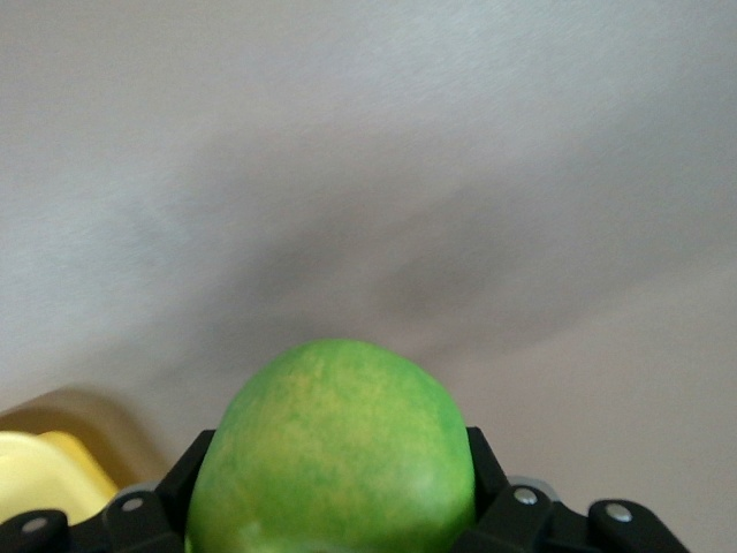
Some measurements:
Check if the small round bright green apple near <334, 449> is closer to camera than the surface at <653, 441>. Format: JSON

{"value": true}

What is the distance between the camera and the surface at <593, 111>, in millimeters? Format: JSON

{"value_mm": 193}

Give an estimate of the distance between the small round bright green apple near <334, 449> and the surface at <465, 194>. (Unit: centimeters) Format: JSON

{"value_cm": 14.1}

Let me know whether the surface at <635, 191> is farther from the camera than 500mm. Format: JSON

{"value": false}

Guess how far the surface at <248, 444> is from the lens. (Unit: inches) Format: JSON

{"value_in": 4.3}

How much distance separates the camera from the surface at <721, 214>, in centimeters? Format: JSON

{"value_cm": 20.8}

